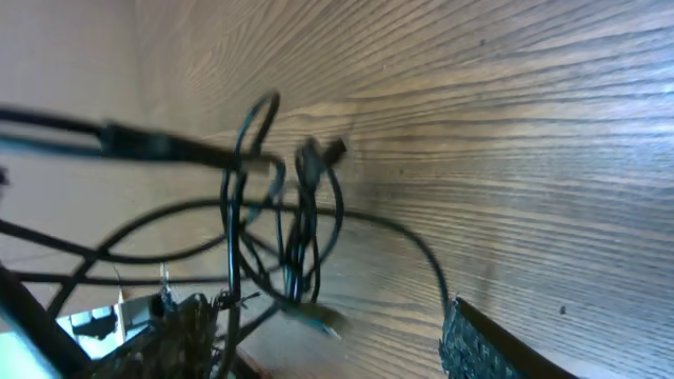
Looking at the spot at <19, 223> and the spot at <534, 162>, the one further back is the spot at <19, 223>.
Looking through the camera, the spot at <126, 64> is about 842mm away.
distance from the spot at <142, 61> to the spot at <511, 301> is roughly 946mm
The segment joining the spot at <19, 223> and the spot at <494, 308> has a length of 927mm.
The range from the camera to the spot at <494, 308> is 208mm.
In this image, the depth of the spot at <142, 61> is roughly 843mm.
